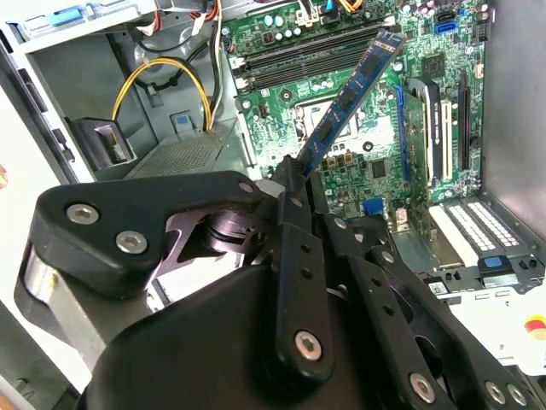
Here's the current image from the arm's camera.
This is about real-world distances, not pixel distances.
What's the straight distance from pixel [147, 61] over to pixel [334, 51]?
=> 0.174 metres
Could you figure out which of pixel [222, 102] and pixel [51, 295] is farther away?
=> pixel [222, 102]
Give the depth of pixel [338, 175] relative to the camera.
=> 0.392 metres
